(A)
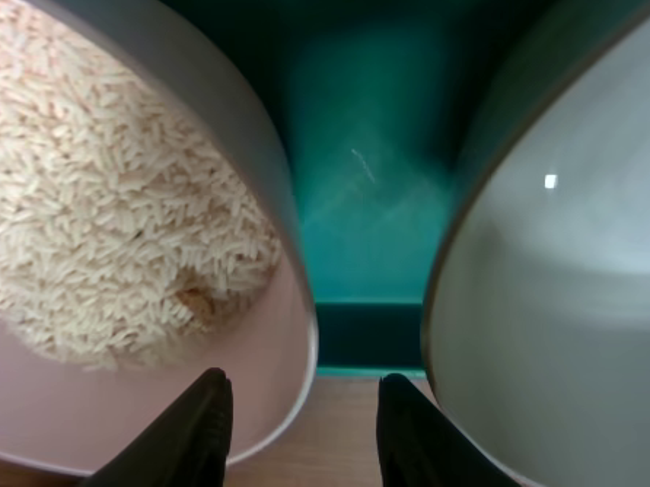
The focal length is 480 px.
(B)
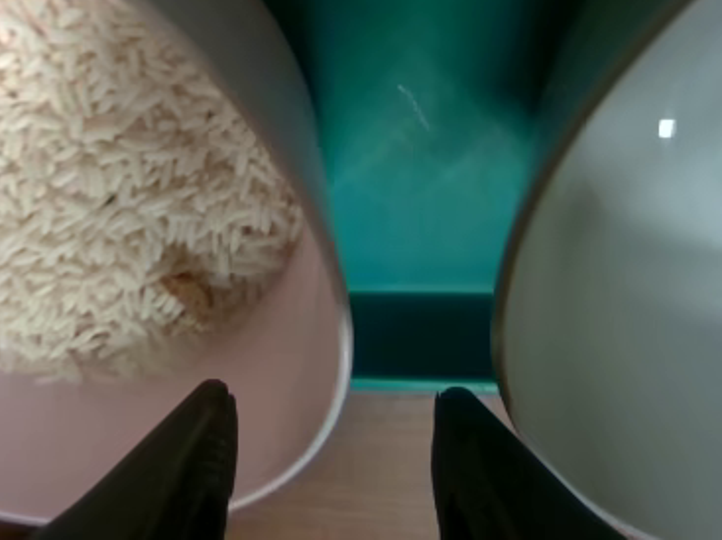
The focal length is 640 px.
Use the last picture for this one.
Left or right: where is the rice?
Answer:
left
